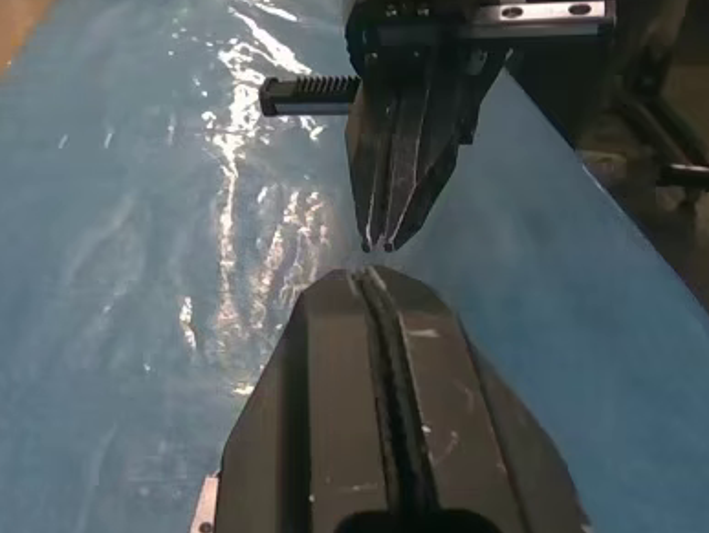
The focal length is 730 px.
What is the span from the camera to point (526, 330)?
28.3 centimetres

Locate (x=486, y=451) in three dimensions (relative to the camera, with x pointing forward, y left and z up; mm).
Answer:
(68, -12, -17)

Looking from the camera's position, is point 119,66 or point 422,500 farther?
point 119,66

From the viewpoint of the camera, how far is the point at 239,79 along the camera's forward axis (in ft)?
1.454

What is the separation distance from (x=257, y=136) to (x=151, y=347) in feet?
0.538

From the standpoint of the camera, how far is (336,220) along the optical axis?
1.083ft

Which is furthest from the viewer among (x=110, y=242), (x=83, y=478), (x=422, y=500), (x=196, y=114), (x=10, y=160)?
(x=196, y=114)

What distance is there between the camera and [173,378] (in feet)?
0.814

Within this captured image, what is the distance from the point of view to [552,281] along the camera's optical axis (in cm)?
30.9

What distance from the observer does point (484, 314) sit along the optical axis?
0.289 meters

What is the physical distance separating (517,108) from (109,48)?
0.271 meters

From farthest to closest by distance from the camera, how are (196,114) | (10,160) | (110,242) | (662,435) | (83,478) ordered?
(196,114) > (10,160) > (110,242) > (662,435) > (83,478)

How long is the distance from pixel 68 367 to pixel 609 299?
21.3cm

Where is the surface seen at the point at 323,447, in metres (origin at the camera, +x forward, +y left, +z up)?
(0.066, 0.003, -0.017)

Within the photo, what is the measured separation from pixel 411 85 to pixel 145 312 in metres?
0.131

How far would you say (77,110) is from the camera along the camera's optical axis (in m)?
0.394

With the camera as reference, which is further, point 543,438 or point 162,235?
point 162,235

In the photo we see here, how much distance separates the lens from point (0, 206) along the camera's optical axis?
317 millimetres

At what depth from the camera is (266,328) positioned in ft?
0.892

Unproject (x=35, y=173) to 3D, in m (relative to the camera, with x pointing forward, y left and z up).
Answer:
(0.341, 0.158, 0.046)

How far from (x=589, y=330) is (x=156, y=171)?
0.212 meters

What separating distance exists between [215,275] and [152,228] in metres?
0.045

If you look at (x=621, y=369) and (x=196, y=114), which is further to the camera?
(x=196, y=114)
